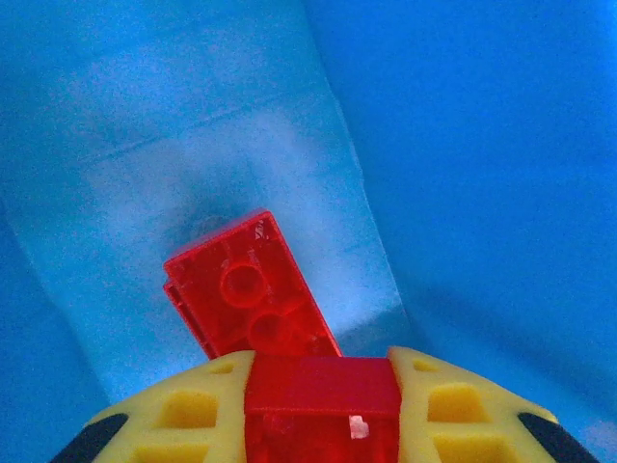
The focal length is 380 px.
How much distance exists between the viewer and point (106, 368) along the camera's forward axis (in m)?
0.145

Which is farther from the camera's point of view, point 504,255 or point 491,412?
point 504,255

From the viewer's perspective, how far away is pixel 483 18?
0.070 m

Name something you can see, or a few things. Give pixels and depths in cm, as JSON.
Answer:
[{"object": "red lego", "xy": [321, 387], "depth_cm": 7.2}]

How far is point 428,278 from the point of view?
0.441ft

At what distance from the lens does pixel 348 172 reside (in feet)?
0.514

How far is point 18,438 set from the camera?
99 millimetres

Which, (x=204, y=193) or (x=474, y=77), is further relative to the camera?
(x=204, y=193)

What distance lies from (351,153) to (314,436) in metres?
0.114

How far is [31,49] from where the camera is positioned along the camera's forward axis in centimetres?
12.7

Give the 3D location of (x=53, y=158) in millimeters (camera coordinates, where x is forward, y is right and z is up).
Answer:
(132, -92, 26)

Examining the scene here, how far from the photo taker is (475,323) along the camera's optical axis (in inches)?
4.55

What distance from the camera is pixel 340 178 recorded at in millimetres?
156

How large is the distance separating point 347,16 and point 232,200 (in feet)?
0.247

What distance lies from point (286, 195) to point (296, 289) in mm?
55

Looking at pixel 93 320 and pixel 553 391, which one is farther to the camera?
pixel 93 320

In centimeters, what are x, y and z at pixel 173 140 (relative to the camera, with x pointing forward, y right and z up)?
(14.0, -5.2, 3.4)

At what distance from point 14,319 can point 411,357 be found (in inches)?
4.65
